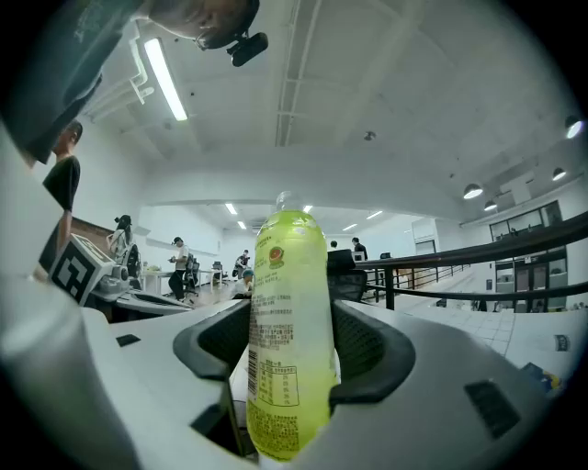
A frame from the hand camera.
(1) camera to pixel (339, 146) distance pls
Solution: Approximately 2.71 meters.
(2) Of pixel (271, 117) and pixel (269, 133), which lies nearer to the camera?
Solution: Pixel (271, 117).
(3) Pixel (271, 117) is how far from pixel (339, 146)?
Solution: Approximately 1.59 meters.
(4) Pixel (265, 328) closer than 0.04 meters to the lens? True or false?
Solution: False.
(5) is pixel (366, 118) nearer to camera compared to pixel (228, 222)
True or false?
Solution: True.
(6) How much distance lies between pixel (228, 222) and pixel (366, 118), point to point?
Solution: Approximately 5.78 meters.
